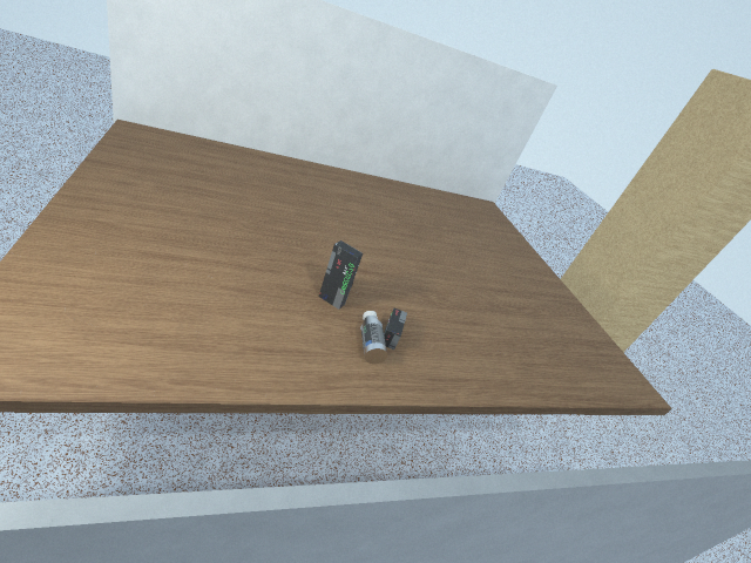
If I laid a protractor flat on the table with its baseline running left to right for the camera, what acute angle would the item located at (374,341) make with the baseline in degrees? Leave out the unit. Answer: 83
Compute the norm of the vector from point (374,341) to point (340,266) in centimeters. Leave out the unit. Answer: 17.6
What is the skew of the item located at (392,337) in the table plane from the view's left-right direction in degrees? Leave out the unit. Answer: 77
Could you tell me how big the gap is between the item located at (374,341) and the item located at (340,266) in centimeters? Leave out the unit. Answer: 5.6
